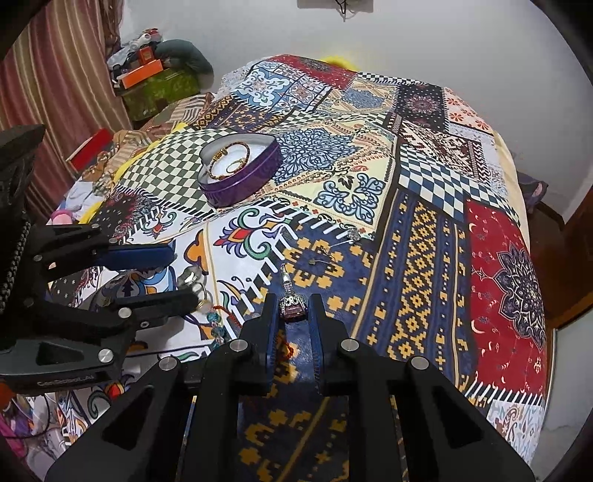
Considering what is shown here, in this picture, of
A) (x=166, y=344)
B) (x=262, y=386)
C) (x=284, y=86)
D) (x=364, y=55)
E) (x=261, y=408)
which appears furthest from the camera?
(x=364, y=55)

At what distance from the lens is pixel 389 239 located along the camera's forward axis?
0.168 meters

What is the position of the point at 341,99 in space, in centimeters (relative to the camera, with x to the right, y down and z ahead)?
(13.4, -36.8, 48.3)

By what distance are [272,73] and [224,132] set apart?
27.3 cm

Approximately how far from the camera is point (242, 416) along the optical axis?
3.33 inches

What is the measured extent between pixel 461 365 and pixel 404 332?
0.047 meters

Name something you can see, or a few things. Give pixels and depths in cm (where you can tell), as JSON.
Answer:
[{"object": "jeweled earring", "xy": [292, 303], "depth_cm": 12.7}, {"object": "curtain", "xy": [55, 74]}, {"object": "purple heart-shaped tin", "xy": [241, 171], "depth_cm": 21.9}]

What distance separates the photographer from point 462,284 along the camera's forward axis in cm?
14.3

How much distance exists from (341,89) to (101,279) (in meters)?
0.653

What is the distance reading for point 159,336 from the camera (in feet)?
0.382

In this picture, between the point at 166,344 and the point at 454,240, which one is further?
the point at 454,240

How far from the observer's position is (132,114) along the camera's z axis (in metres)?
1.220

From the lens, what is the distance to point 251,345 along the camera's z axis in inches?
3.00

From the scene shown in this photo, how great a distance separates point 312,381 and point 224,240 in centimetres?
11.4

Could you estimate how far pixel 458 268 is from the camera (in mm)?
151

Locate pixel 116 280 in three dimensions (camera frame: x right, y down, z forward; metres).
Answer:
(-0.144, 0.029, 0.150)

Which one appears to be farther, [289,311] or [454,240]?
[454,240]

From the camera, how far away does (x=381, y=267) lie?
151mm
